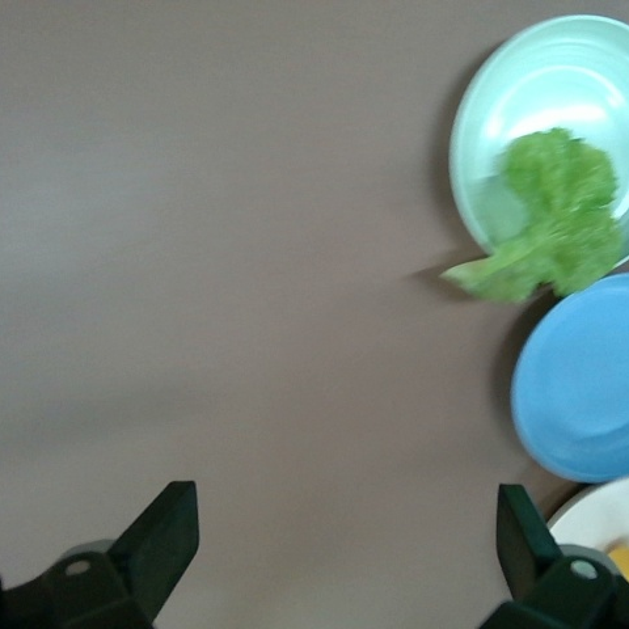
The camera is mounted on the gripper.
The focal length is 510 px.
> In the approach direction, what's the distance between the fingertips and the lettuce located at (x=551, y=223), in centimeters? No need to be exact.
~26 cm
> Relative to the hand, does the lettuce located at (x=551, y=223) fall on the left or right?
Right
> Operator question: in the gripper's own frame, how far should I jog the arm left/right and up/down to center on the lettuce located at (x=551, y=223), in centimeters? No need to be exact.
Right 15 cm; up 12 cm
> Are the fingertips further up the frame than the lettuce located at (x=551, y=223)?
No
